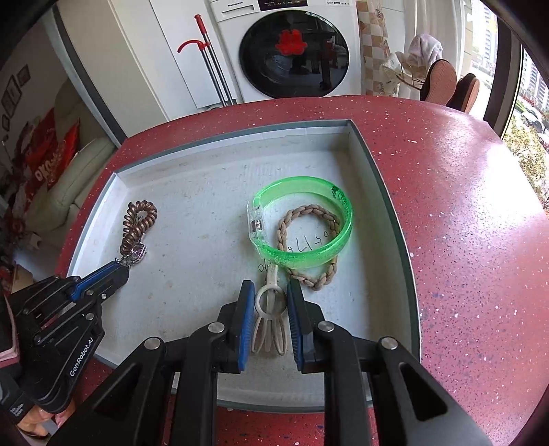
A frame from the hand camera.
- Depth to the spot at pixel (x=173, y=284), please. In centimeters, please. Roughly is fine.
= 15
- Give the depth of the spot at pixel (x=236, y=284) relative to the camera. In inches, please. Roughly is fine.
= 5
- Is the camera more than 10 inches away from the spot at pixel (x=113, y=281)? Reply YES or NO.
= NO
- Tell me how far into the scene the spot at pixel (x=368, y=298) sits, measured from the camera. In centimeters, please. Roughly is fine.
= 12
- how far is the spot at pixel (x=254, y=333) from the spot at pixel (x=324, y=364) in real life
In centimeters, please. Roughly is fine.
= 6
